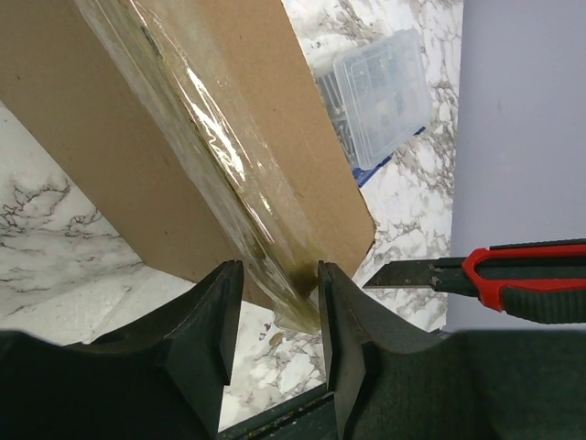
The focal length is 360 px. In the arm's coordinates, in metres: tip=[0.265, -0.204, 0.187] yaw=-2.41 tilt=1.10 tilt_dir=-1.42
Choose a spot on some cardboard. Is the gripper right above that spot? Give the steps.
Cardboard: at (64, 87)
Spot straight below the gripper: (279, 270)
Gap right in the picture ≈ -0.059 m
Gap up in the picture ≈ 0.078 m
Picture right, in the arm's axes = (cos(yaw), sin(yaw)) = (cos(-2.41), sin(-2.41)) = (-0.744, -0.668)
Picture up, in the arm's axes = (-sin(yaw), cos(yaw)) = (0.668, -0.744)
Move = gap right × picture right + gap up × picture up = -0.059 × (-0.744, -0.668) + 0.078 × (0.668, -0.744) = (0.096, -0.019) m
Goal = tip + move = (0.265, -0.204) + (0.096, -0.019) = (0.361, -0.223) m
Length of the move = √(0.096² + (-0.019)²) = 0.098 m
Lined up (within 0.02 m)? 0.098 ≥ 0.02, so no
